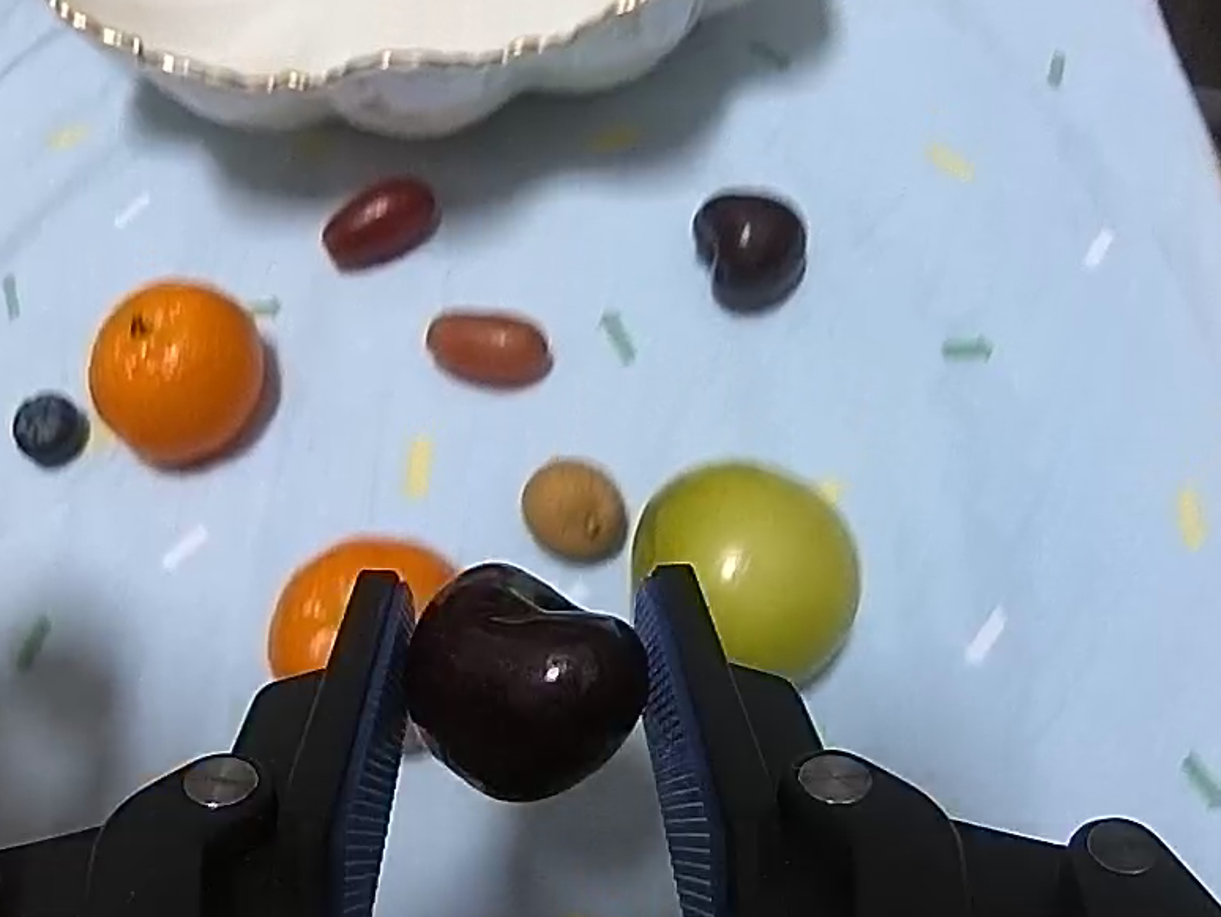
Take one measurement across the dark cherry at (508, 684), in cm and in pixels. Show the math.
Actual size: about 2.7 cm
Edges: (412, 637), (623, 741)
Size in pixels = sqrt((623 - 412)^2 + (741 - 637)^2) = 235 px
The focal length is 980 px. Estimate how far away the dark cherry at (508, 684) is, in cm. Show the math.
Distance from the camera = focal length * actual size / size in pixels = 980 * 2.7 / 235 = 11.3 cm
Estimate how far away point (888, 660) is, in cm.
19.6
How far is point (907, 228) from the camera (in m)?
0.25
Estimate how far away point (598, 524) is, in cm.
21.1
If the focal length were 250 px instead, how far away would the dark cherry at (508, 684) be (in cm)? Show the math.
Distance from the camera = focal length * actual size / size in pixels = 250 * 2.7 / 235 = 2.9 cm
